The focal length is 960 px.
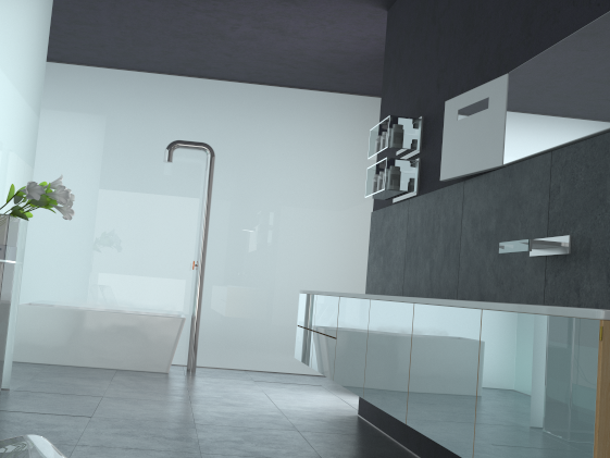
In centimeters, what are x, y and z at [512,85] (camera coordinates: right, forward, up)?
(116, 538, 80)

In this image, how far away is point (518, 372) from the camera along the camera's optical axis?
3.01 m

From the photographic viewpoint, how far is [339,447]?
6.90m

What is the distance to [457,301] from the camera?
3691 mm

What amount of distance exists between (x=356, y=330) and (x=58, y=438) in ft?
7.04

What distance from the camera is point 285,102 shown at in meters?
12.8

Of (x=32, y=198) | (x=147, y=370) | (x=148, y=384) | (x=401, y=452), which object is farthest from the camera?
(x=147, y=370)

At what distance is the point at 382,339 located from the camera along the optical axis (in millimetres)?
4879

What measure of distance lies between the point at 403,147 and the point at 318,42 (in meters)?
3.44

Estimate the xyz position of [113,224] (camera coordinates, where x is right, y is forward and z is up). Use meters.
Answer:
(-2.48, 12.43, 0.06)

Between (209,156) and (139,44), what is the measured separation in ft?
5.39

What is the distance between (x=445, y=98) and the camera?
6869mm

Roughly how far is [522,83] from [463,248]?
126cm

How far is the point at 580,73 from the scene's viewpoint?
14.7ft

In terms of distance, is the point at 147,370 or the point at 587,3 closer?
the point at 587,3

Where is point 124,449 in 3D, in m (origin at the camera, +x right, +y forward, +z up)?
(-1.13, 6.05, -1.37)

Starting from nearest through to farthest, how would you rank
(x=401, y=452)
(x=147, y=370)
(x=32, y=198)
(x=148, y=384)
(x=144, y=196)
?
(x=401, y=452)
(x=32, y=198)
(x=148, y=384)
(x=147, y=370)
(x=144, y=196)

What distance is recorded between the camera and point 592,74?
4.35m

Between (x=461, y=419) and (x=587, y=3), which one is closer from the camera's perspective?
(x=461, y=419)

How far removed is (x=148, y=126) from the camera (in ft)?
41.2

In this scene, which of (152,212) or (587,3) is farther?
(152,212)

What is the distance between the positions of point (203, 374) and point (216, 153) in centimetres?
296

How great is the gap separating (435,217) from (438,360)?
3005 mm
